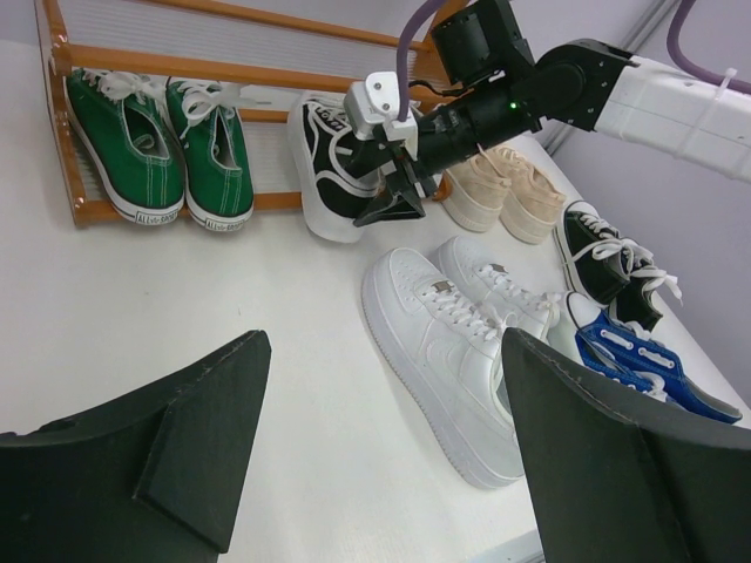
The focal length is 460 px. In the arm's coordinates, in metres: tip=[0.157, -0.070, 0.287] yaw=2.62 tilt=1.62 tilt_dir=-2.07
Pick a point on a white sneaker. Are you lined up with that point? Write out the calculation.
White sneaker: at (462, 258)
Where the gripper would land if lowered vertically: (240, 544)
Offset right in the picture: about 0.192 m
Offset up in the picture: about 0.326 m
Picture right, in the arm's axes = (cos(yaw), sin(yaw)) = (cos(2.62), sin(2.62)) = (-0.867, 0.498)
Picture up, in the arm's axes = (-sin(yaw), cos(yaw)) = (-0.498, -0.867)
Move = offset right * picture right + offset up * picture up = 0.192 * (-0.867, 0.498) + 0.326 * (-0.498, -0.867) = (-0.329, -0.187) m
Target = tip + move = (0.157, -0.070) + (-0.329, -0.187) = (-0.172, -0.257) m
Distance to move = sqrt((-0.329)^2 + (-0.187)^2) = 0.378 m
Lined up (within 0.02 m)? 0.378 >= 0.02, so no
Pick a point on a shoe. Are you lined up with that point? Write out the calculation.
Shoe: at (115, 108)
Where the gripper would land if lowered vertically: (240, 544)
Offset right in the picture: about -0.210 m
Offset up in the picture: about 0.330 m
Picture right, in the arm's axes = (cos(yaw), sin(yaw)) = (cos(2.62), sin(2.62)) = (-0.867, 0.498)
Picture up, in the arm's axes = (-sin(yaw), cos(yaw)) = (-0.498, -0.867)
Move = offset right * picture right + offset up * picture up = -0.210 * (-0.867, 0.498) + 0.330 * (-0.498, -0.867) = (0.018, -0.391) m
Target = tip + move = (0.157, -0.070) + (0.018, -0.391) = (0.175, -0.461) m
Distance to move = sqrt(0.018^2 + (-0.391)^2) = 0.391 m
Lined up (within 0.02 m)? 0.391 >= 0.02, so no
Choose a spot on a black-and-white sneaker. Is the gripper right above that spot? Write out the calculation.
Black-and-white sneaker: at (322, 140)
Where the gripper would land if lowered vertically: (240, 544)
Offset right in the picture: about -0.012 m, ignoring height (the point only appears right of the landing spot because of the viewpoint)
Offset up in the picture: about 0.385 m
Picture right, in the arm's axes = (cos(yaw), sin(yaw)) = (cos(2.62), sin(2.62)) = (-0.867, 0.498)
Picture up, in the arm's axes = (-sin(yaw), cos(yaw)) = (-0.498, -0.867)
Move = offset right * picture right + offset up * picture up = -0.012 * (-0.867, 0.498) + 0.385 * (-0.498, -0.867) = (-0.181, -0.340) m
Target = tip + move = (0.157, -0.070) + (-0.181, -0.340) = (-0.024, -0.410) m
Distance to move = sqrt((-0.181)^2 + (-0.340)^2) = 0.385 m
Lined up (within 0.02 m)? 0.385 >= 0.02, so no
